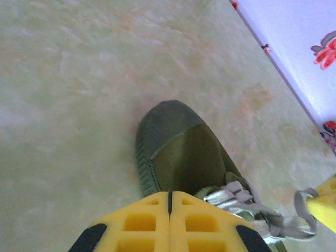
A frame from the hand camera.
The arm's lateral step to align the jaws with the shoe @ (176, 147) is 0.5 cm right.
The approach-axis offset between the TCP and the shoe @ (176, 147) is 8.4 cm.
